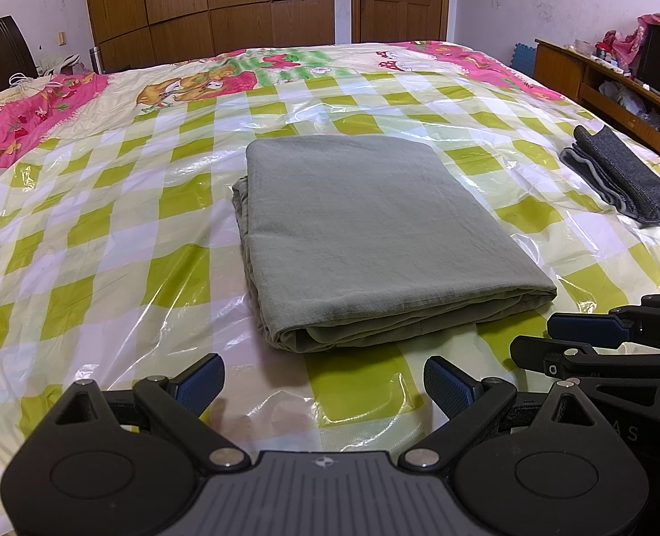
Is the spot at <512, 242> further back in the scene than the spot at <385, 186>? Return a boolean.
false

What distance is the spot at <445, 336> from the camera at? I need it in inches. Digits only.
7.5

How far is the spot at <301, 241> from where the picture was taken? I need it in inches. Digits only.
8.3

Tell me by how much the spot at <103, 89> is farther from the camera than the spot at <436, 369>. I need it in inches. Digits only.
26.5

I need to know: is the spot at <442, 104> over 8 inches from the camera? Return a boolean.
true

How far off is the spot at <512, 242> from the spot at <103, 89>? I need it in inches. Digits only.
47.9

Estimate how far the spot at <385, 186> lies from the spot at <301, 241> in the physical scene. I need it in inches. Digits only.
3.9

